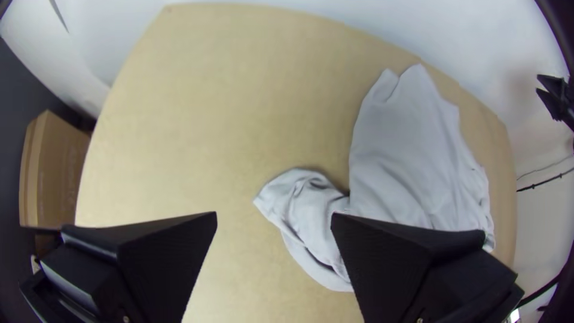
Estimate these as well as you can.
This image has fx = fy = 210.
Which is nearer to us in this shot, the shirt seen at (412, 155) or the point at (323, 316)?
The point at (323, 316)
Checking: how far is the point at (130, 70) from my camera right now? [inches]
Approx. 10.2 in
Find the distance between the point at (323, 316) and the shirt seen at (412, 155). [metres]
Approx. 0.272 m
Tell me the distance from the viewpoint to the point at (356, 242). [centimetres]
Approx. 8.1 cm
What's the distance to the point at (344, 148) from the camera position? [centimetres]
Approx. 26.7 cm
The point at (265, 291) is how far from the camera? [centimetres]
Approx. 20.9 cm
